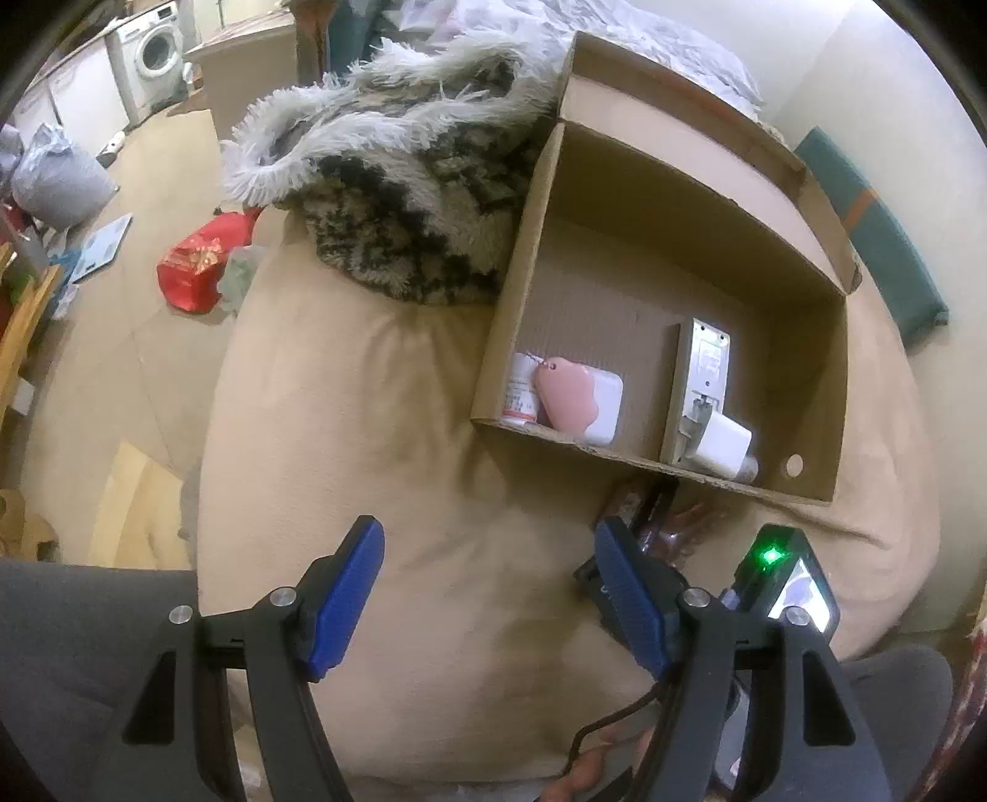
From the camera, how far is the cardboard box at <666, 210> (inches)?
8.7 inches.
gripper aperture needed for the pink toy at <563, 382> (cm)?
3.6 centimeters.
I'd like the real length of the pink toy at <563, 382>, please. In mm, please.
53 millimeters.
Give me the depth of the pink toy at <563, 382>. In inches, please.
9.3 inches.
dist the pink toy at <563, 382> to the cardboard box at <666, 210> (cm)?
15.0 centimeters.
